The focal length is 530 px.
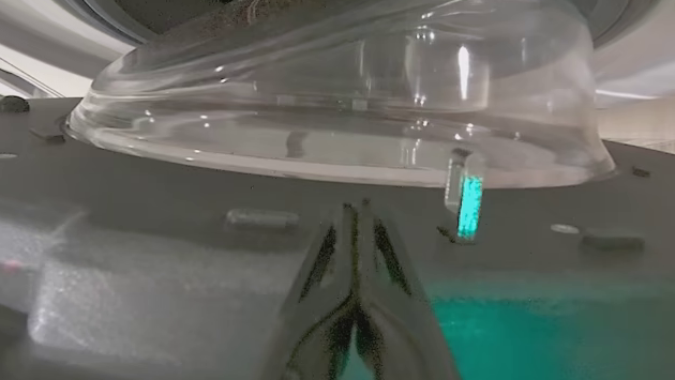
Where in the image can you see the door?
(98, 261)

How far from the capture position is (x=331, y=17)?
0.604ft

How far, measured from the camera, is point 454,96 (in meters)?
0.191

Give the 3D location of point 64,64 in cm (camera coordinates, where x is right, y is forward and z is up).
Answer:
(-19.0, 36.4, 8.7)

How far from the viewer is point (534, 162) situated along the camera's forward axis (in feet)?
0.642

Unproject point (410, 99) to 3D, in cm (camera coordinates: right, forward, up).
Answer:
(2.7, 19.0, 3.3)

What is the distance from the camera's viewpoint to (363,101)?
19.0 centimetres

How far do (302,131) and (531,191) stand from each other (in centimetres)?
8.4

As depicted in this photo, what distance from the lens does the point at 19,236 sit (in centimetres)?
12.4

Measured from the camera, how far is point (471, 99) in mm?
191

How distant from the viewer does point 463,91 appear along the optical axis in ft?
0.624

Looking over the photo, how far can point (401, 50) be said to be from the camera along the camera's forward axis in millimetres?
186
